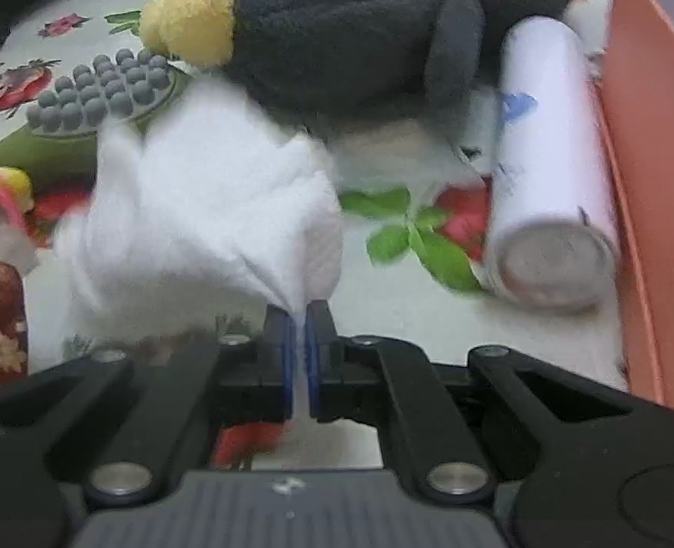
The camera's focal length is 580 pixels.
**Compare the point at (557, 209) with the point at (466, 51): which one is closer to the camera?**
the point at (557, 209)

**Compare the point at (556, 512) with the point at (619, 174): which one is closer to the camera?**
the point at (556, 512)

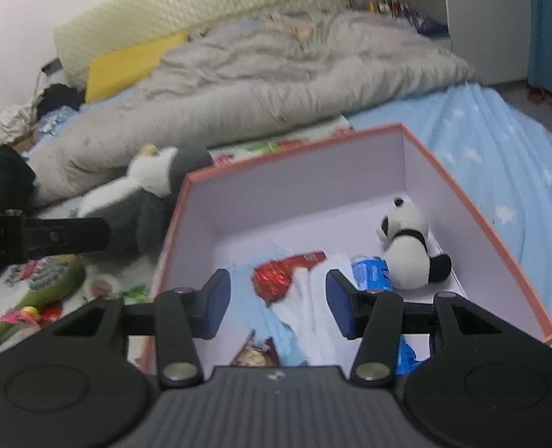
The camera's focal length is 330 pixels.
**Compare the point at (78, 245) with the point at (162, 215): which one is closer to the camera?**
the point at (78, 245)

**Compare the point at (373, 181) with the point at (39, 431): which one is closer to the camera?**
the point at (39, 431)

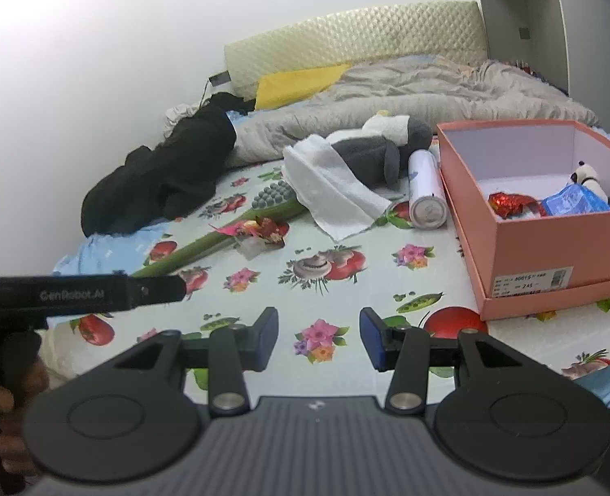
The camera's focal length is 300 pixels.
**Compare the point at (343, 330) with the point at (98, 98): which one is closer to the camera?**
the point at (343, 330)

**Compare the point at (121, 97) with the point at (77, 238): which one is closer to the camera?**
the point at (77, 238)

